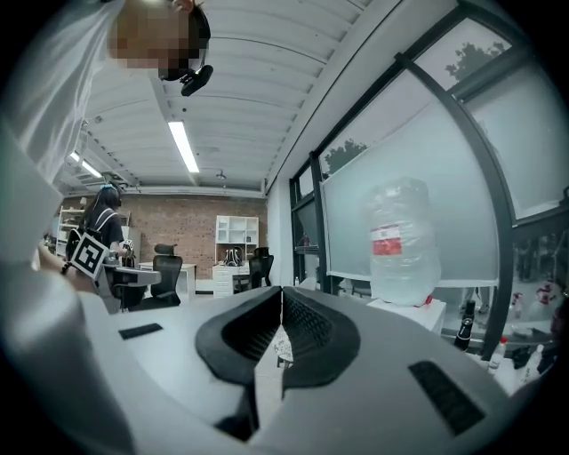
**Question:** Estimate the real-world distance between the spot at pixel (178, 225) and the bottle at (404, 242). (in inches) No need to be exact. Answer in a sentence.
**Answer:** The distance of the spot at pixel (178, 225) from the bottle at (404, 242) is about 155 inches.

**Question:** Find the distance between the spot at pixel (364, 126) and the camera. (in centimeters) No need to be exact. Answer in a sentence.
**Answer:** The distance between the lens and the spot at pixel (364, 126) is 111 centimeters.

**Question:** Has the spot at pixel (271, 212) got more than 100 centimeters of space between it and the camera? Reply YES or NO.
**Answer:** YES

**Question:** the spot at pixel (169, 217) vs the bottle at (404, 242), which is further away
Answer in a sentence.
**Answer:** Of the spot at pixel (169, 217) and the bottle at (404, 242), the one sitting further away is the spot at pixel (169, 217).

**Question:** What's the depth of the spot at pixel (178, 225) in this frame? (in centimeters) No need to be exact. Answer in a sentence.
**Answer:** Relative to the camera, the spot at pixel (178, 225) sits at a depth of 283 centimeters.

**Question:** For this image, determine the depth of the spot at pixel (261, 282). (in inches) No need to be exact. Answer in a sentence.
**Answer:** The camera sees the spot at pixel (261, 282) at a depth of 82 inches.

